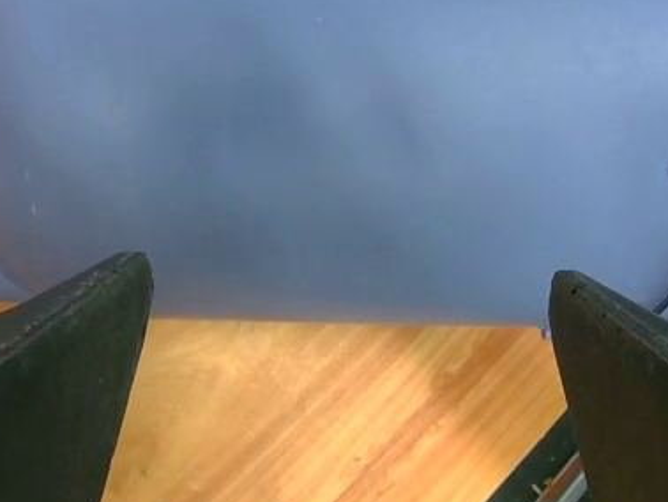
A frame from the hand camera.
1. Please tell me the depth of the spot at pixel (447, 389) as seen from the camera. (in centimeters) Leave out the unit.
44.0
2. I want to know how far the blue container at pixel (340, 64) is from the camera. (in centimeters) Leave out the unit.
21.3
